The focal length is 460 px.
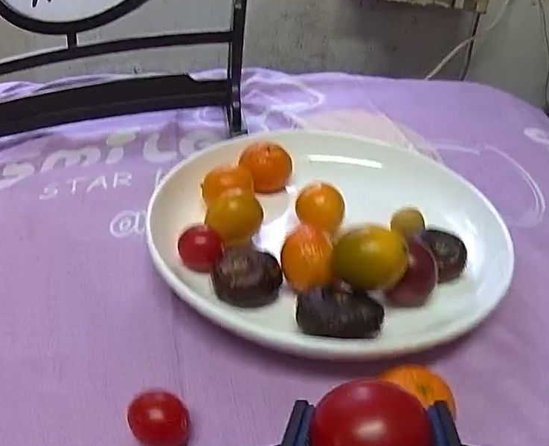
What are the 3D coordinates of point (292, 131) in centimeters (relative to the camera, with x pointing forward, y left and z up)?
(41.6, -1.5, 8.5)

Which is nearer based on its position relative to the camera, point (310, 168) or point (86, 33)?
point (310, 168)

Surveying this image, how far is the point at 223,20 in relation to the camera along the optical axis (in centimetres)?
102.2

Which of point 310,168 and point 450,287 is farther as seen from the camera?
point 310,168

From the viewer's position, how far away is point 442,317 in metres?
0.264

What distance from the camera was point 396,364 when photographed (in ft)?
0.809

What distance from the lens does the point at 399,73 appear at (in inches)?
45.50

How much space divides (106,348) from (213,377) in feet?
0.226

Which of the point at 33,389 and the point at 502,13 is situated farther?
the point at 502,13

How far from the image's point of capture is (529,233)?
0.347 meters

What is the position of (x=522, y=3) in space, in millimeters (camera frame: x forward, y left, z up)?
(1043, -641, 653)

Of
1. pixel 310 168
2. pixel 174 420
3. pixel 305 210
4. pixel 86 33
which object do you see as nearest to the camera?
pixel 174 420

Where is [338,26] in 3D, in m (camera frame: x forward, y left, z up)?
(1.067, -0.138, 0.496)

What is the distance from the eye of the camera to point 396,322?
0.870ft

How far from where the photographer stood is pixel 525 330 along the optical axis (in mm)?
267

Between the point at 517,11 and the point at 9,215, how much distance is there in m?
1.269

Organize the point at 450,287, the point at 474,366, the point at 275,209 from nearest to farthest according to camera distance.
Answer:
1. the point at 474,366
2. the point at 450,287
3. the point at 275,209

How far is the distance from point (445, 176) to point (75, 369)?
12.57 inches

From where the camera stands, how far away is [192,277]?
0.276 metres

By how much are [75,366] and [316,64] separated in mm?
1029

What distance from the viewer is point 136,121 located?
49.4cm

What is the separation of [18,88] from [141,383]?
530 millimetres

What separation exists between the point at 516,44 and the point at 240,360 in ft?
4.114
